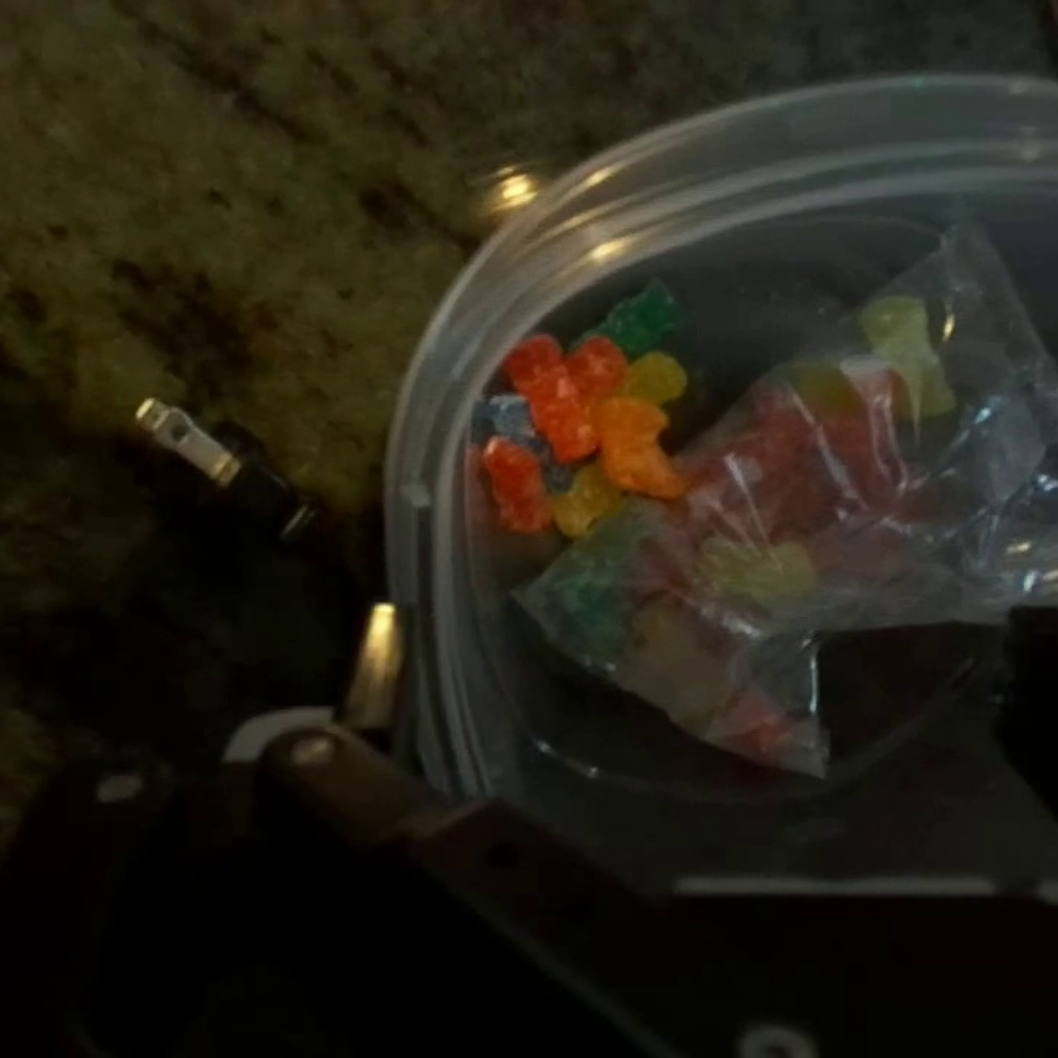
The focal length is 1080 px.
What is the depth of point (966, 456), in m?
0.218
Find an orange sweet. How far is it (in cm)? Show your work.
Pixel: (635, 448)
Edges: (620, 396), (650, 497)
Apparent size = sqrt((650 - 620)**2 + (497 - 396)**2) = 105 px
Actual size ~ 2.3 cm
Distance from the camera = focal length * actual size / apparent size = 1080 * 2.3 / 105 = 23.7 cm
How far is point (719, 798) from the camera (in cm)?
26.2
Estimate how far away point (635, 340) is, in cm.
23.3
